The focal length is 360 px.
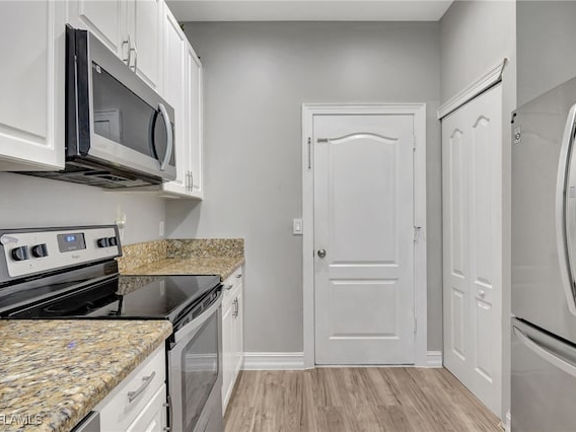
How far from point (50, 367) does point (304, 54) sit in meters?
2.79

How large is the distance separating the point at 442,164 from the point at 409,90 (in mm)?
661

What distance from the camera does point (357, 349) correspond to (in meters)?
2.90

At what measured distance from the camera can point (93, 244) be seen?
176cm

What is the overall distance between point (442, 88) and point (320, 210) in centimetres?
137

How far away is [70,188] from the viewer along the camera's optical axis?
1705 millimetres

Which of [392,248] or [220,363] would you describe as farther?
[392,248]

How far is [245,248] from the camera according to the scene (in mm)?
2945

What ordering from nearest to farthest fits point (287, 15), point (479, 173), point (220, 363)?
point (220, 363)
point (479, 173)
point (287, 15)

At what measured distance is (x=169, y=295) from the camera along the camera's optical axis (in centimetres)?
145

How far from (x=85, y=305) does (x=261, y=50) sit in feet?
7.83

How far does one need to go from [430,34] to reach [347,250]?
187 centimetres

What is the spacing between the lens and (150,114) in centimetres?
166

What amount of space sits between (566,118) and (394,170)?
1.65 m

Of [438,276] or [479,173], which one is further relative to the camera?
[438,276]

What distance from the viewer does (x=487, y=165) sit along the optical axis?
2182mm

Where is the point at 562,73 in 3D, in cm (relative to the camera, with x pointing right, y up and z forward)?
(140, 73, 181)

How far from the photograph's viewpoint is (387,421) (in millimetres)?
2118

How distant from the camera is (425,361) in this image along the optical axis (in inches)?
113

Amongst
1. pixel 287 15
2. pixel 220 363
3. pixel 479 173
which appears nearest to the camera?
pixel 220 363

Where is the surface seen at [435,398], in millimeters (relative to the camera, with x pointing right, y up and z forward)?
(982, -1211, 2382)

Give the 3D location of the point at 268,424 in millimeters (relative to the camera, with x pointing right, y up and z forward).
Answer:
(-115, -1219, 2121)
